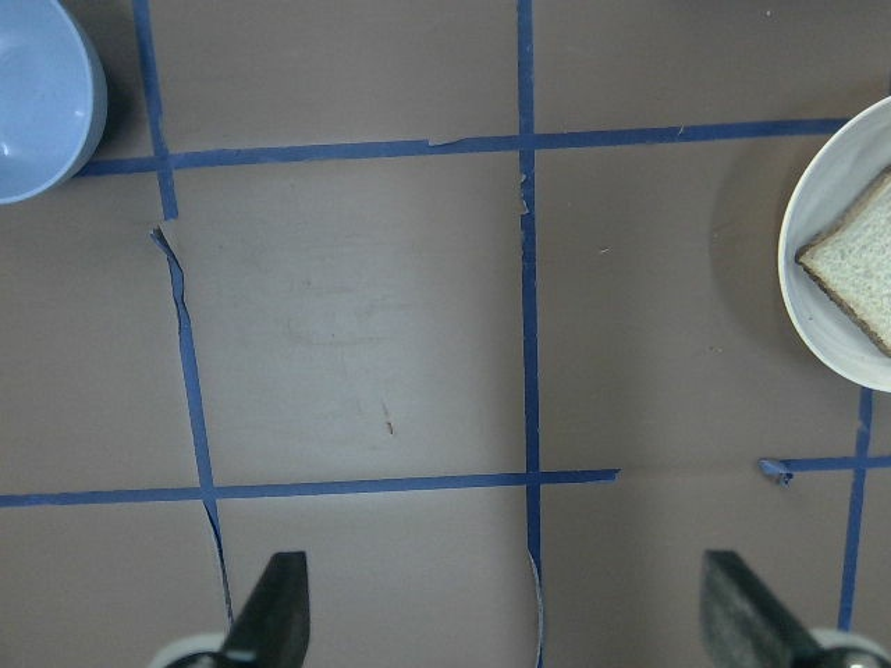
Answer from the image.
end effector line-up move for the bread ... 246 mm to the right; 79 mm up.
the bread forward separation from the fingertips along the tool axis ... 272 mm.
